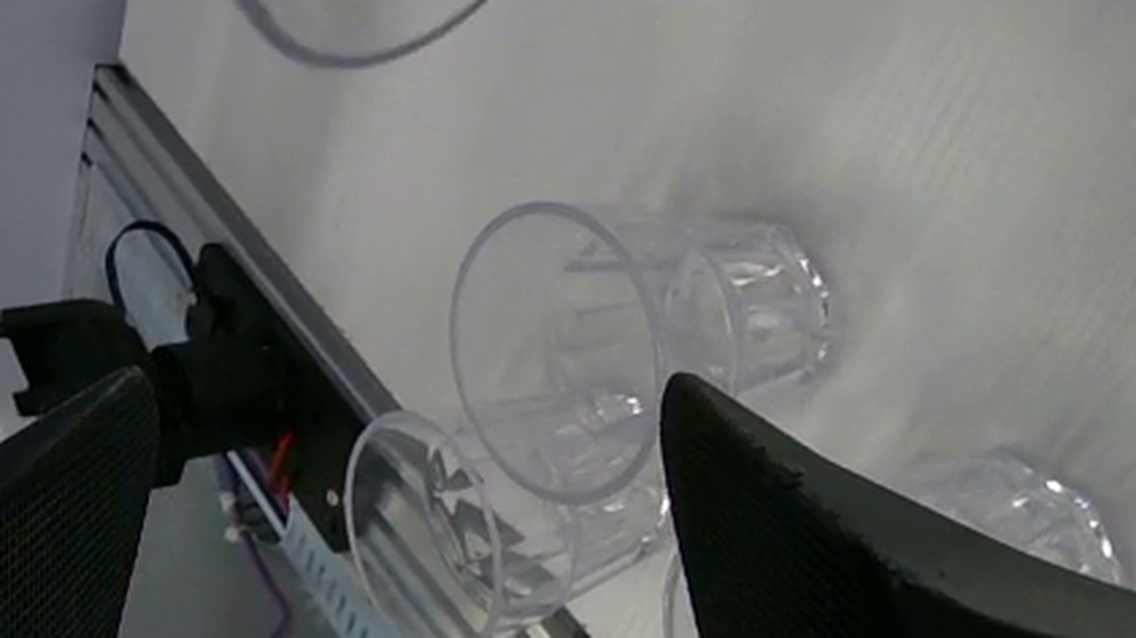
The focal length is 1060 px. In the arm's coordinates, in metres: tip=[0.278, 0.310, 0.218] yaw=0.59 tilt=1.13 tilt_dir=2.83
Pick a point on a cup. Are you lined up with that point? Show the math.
Cup: pixel (585, 304)
Spot straight below the gripper: (1037, 296)
Offset right in the picture ≈ -0.161 m
Offset up in the picture ≈ -0.018 m
Picture right, in the arm's axes = (cos(yaw), sin(yaw)) = (cos(0.59), sin(0.59)) = (0.831, 0.556)
Picture up, in the arm's axes = (-sin(yaw), cos(yaw)) = (-0.556, 0.831)
Move = offset right × picture right + offset up × picture up = -0.161 × (0.831, 0.556) + (-0.018) × (-0.556, 0.831) = (-0.124, -0.104) m
Goal = tip + move = (0.278, 0.310) + (-0.124, -0.104) = (0.154, 0.206) m
Length of the move = √((-0.124)² + (-0.104)²) = 0.162 m
Lined up (within 0.02 m)? 0.162 ≥ 0.02, so no
